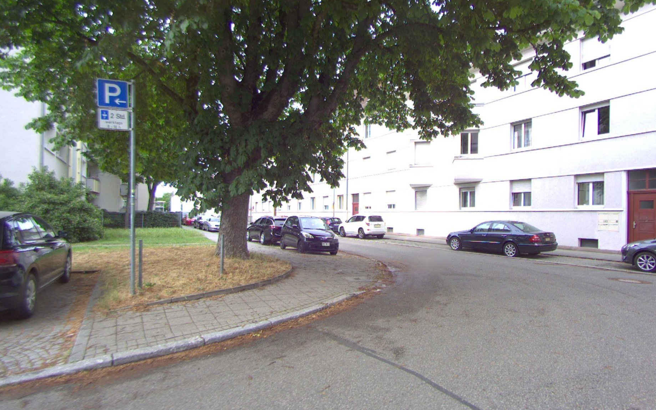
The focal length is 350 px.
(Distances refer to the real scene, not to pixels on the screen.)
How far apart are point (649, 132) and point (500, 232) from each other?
6.73 meters

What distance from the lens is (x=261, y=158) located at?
25.3 ft

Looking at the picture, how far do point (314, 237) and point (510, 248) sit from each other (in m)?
8.10

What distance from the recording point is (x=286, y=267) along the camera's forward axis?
323 inches

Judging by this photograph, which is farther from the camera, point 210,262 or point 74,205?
point 74,205

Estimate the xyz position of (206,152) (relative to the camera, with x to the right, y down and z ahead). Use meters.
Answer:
(-2.78, -1.15, 8.16)

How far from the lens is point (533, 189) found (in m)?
17.6

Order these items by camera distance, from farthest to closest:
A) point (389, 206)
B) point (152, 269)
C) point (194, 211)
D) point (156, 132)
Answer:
1. point (389, 206)
2. point (156, 132)
3. point (194, 211)
4. point (152, 269)

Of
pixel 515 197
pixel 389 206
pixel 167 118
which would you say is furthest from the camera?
pixel 389 206

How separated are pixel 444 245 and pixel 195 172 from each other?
42.6ft

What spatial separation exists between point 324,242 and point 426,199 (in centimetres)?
1250

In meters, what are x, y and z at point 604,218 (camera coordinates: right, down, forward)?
(11.87, 0.55, 14.82)

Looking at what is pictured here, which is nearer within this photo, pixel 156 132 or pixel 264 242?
pixel 156 132

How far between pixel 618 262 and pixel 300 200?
3395cm

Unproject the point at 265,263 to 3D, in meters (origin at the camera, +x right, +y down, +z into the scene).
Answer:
(-1.42, 1.28, 8.05)

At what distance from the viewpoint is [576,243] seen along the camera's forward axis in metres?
15.8

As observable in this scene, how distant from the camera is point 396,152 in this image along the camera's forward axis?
2707 cm

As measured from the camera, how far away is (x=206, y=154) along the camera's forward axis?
26.8ft

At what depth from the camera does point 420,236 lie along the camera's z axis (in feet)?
74.8

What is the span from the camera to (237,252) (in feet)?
28.4

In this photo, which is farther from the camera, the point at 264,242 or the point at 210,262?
the point at 264,242

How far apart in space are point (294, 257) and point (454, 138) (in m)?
14.2

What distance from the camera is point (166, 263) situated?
303 inches
